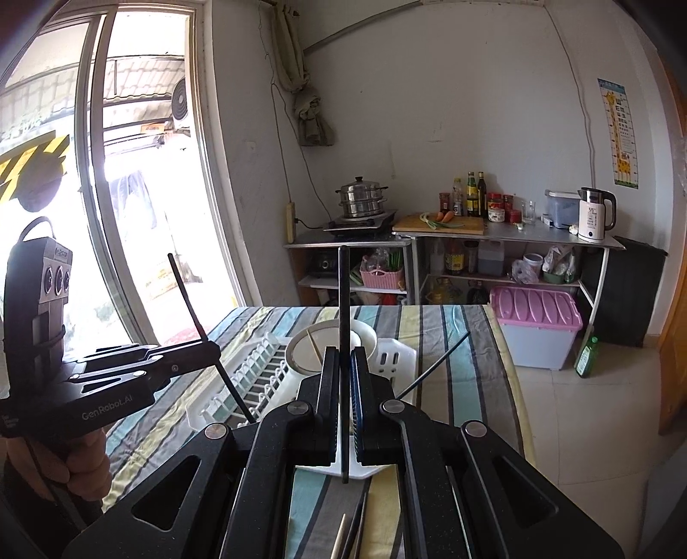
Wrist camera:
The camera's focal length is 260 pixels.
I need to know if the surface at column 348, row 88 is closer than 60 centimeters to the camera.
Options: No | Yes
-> No
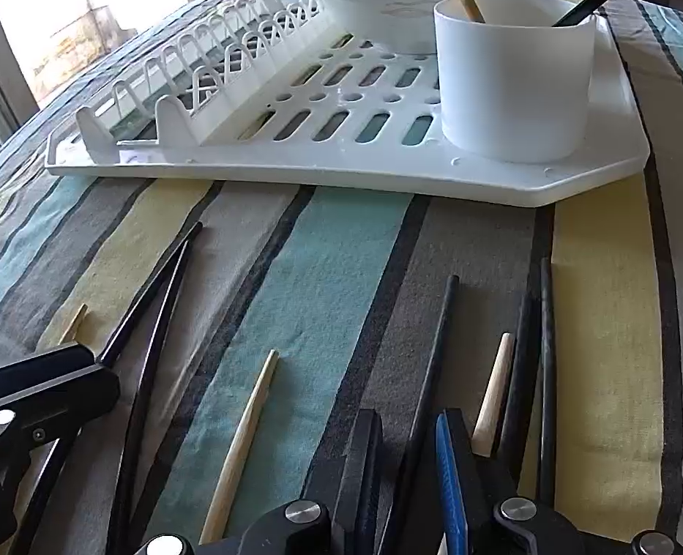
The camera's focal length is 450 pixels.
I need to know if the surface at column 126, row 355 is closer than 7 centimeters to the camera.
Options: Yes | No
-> No
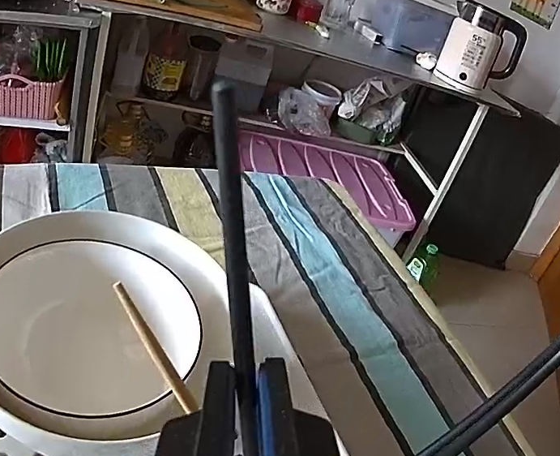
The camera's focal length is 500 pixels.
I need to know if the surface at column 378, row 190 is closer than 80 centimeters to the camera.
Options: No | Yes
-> No
